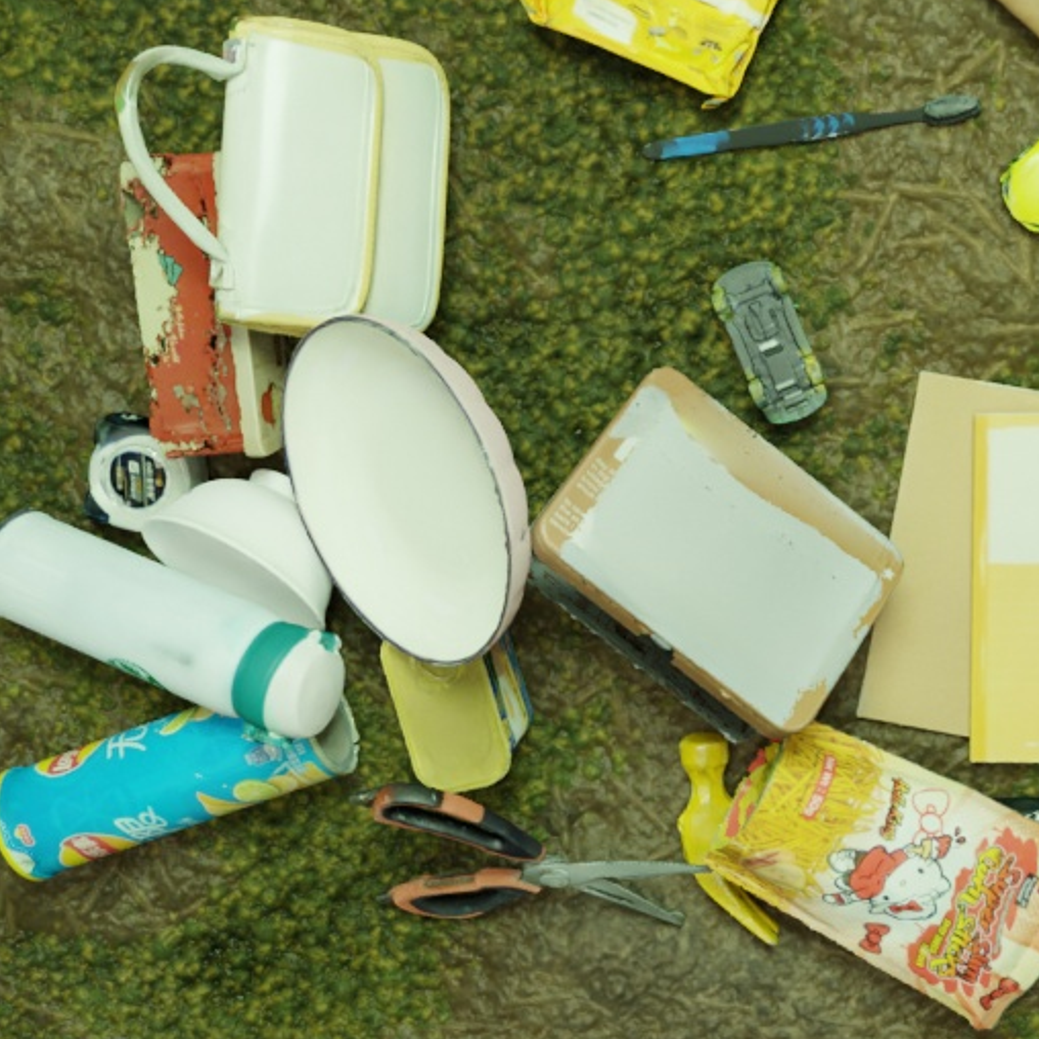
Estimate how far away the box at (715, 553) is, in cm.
101.5
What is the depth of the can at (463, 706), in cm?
108.9
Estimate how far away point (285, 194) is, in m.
0.955
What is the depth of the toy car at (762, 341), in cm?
105.0
